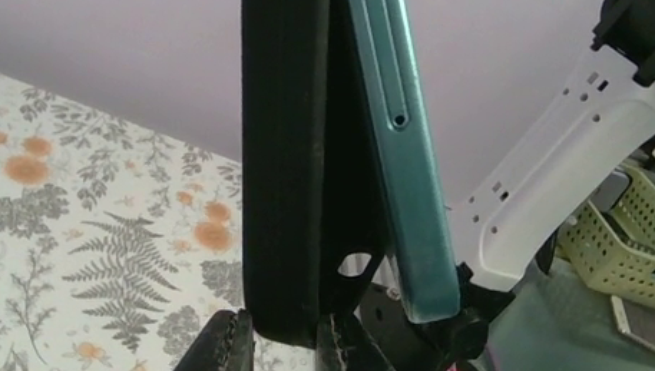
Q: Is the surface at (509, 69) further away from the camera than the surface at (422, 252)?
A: Yes
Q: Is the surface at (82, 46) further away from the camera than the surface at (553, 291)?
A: No
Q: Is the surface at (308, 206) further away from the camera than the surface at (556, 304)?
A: No
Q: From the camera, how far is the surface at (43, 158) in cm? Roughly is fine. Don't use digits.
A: Sixty-one centimetres
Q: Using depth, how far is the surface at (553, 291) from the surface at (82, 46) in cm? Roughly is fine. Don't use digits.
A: Sixty-eight centimetres
